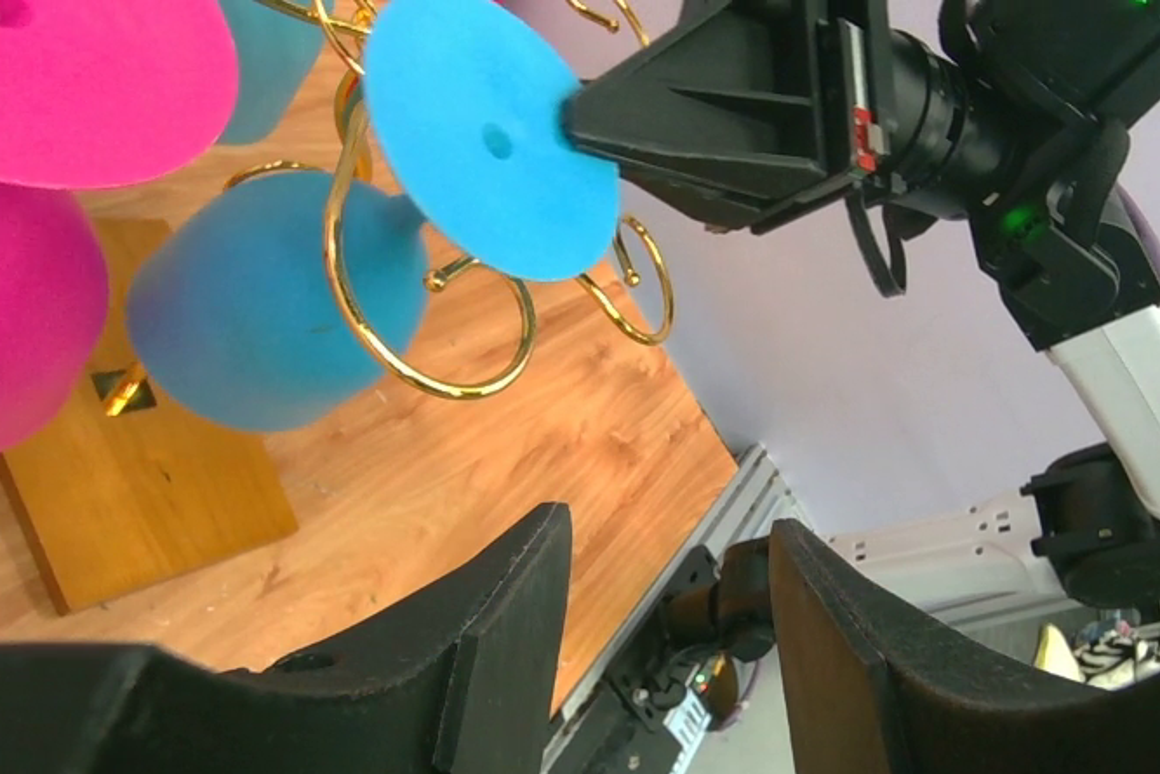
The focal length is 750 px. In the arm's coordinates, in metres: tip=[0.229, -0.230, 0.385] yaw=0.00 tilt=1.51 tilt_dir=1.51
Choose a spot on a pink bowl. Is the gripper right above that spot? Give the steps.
Pink bowl: at (13, 270)
Where the gripper would land: (128, 762)
Offset right in the picture ≈ -0.116 m
Offset up in the picture ≈ 0.057 m
Picture right, in the arm's axes = (cos(yaw), sin(yaw)) = (cos(0.00), sin(0.00)) = (1.000, 0.000)
Picture up, in the arm's axes = (-sin(yaw), cos(yaw)) = (0.000, 1.000)
Move = offset right * picture right + offset up * picture up = -0.116 * (1.000, 0.000) + 0.057 * (0.000, 1.000) = (-0.116, 0.057) m
Target = tip + move = (0.229, -0.230) + (-0.116, 0.057) = (0.113, -0.173) m
Length of the move = sqrt((-0.116)^2 + 0.057^2) = 0.129 m
Lined up (within 0.02 m)? 0.129 >= 0.02, so no
